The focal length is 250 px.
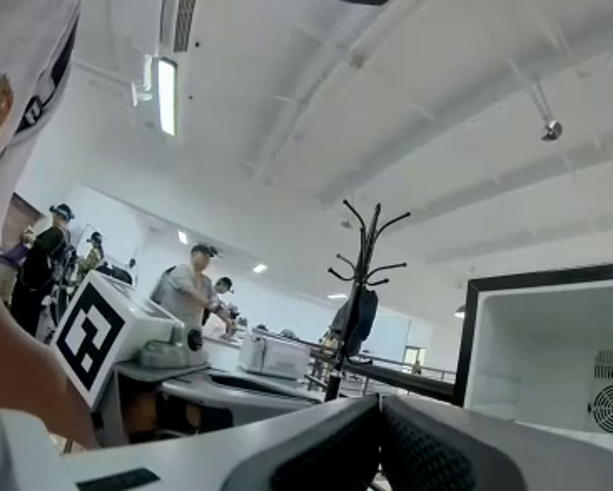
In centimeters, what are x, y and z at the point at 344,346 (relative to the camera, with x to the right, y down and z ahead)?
(18.5, 53.0, 125.1)

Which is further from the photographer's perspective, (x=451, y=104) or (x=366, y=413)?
(x=451, y=104)

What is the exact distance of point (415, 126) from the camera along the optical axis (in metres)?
3.103

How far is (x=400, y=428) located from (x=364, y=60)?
338.5 cm

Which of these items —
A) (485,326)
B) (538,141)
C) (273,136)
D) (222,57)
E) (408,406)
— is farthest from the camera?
(273,136)

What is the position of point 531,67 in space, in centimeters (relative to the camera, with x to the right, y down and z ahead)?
(225.3, -204.1, 171.5)

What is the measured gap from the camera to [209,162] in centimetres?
510.6

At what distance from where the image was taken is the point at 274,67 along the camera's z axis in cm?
300.1

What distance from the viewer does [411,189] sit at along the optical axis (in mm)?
4039

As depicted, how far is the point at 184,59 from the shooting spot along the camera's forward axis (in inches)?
123.51

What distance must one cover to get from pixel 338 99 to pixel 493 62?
6.423 ft

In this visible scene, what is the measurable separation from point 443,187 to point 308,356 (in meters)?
3.342

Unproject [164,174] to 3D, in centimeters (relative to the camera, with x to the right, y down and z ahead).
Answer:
(-294.5, -144.5, 509.0)

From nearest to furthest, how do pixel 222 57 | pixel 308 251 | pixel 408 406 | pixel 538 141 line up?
pixel 408 406
pixel 538 141
pixel 222 57
pixel 308 251

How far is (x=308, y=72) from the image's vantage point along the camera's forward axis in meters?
2.929

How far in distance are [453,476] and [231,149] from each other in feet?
16.643

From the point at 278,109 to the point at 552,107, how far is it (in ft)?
11.910

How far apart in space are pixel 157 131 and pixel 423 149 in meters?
4.868

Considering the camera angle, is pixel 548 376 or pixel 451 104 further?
pixel 451 104

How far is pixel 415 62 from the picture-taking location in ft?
7.828

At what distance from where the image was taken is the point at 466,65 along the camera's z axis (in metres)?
2.143

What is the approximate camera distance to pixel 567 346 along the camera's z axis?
11.73 inches

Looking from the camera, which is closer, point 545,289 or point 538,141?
point 545,289
